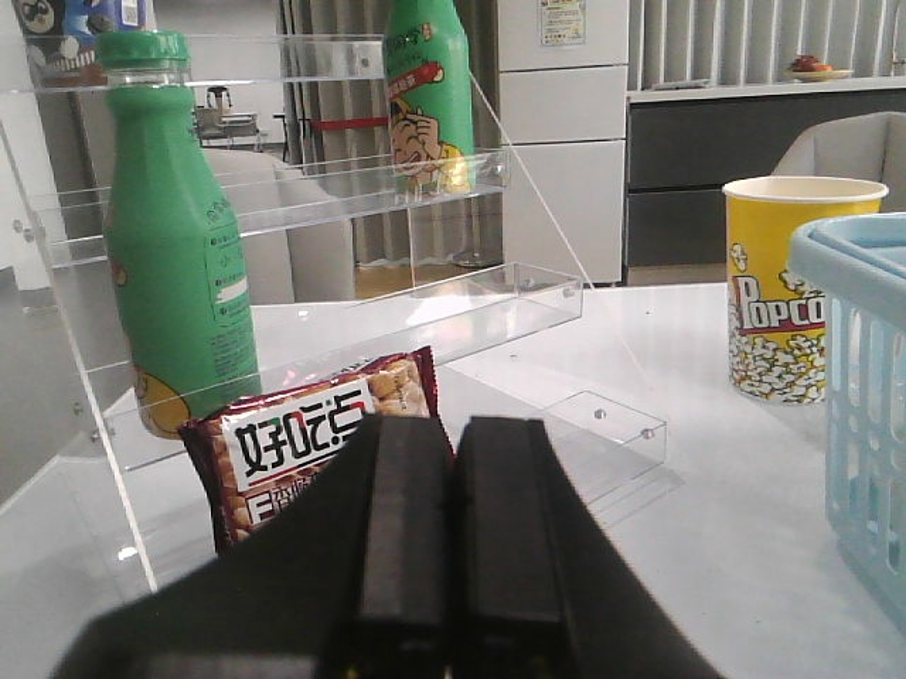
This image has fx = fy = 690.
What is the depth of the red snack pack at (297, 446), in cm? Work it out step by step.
Real size ≈ 13.3 cm
Edges: (204, 486), (435, 388)
Apparent size = √((435 − 204)² + (486 − 388)²) = 251 px
Distance from the camera = focal length × real size / apparent size = 690 × 13.3 / 251 = 36.6 cm
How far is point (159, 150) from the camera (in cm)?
33.7
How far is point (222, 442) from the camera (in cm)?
33.2
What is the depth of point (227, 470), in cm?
33.2
